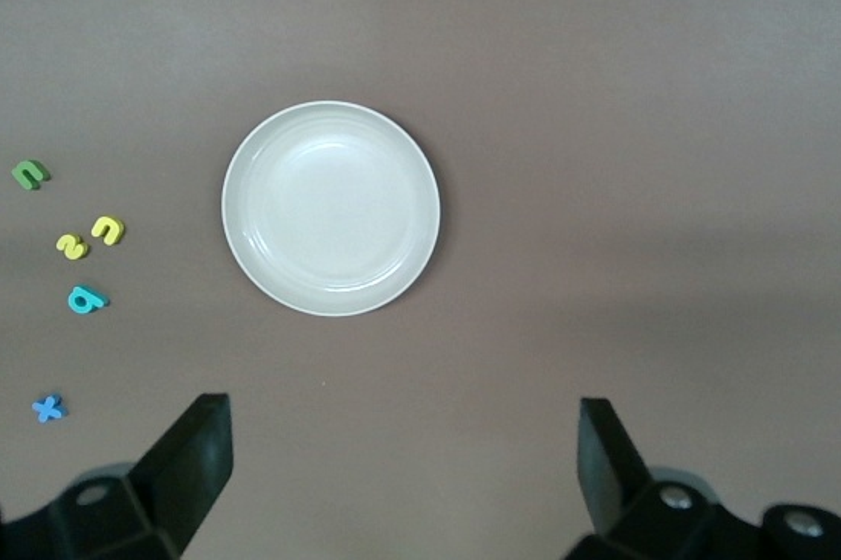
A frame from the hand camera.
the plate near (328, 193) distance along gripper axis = 39.4 cm
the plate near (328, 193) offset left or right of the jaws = 9.8 cm left
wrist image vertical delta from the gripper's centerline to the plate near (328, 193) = 1.7 cm up
